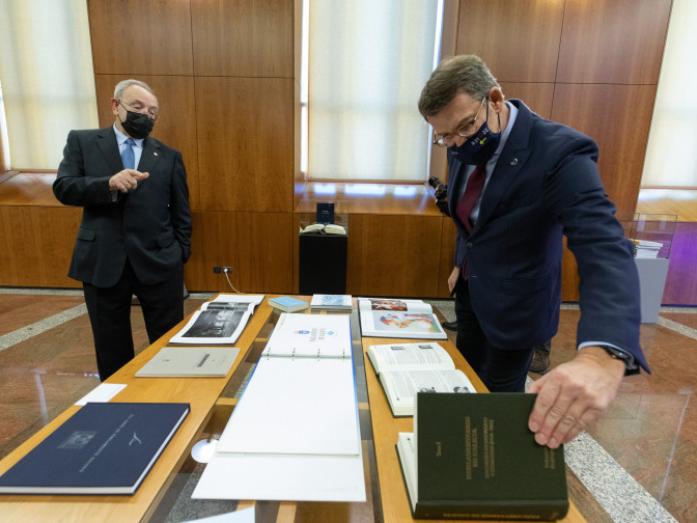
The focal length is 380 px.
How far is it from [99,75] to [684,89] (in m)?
6.30

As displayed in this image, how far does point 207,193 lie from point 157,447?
3380mm

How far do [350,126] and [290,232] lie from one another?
61.2 inches

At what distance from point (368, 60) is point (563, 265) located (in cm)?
308

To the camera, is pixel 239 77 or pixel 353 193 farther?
pixel 353 193

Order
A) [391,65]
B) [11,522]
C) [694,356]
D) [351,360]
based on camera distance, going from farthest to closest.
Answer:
1. [391,65]
2. [694,356]
3. [351,360]
4. [11,522]

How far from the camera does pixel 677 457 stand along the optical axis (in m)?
1.78

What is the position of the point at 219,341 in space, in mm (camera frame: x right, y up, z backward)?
(-432, -268, -1259)

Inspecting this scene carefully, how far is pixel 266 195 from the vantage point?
378 cm

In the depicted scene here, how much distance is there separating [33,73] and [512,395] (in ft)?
19.2

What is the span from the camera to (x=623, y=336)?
655mm

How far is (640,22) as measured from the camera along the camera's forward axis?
11.9 feet

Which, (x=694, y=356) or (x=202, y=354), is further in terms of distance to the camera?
(x=694, y=356)

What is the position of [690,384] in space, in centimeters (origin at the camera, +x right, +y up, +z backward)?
(218, -78, -248)

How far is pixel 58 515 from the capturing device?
583mm

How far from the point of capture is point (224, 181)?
12.3 feet

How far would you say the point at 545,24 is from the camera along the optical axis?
3624mm

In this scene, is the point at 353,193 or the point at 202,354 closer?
the point at 202,354

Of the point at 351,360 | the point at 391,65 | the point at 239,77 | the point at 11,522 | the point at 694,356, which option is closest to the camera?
the point at 11,522

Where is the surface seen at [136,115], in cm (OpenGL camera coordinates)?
(-95, 65, -167)

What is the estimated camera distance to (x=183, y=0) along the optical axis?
3.42m

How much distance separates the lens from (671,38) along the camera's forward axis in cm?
438

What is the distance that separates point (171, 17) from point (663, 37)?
15.1 ft
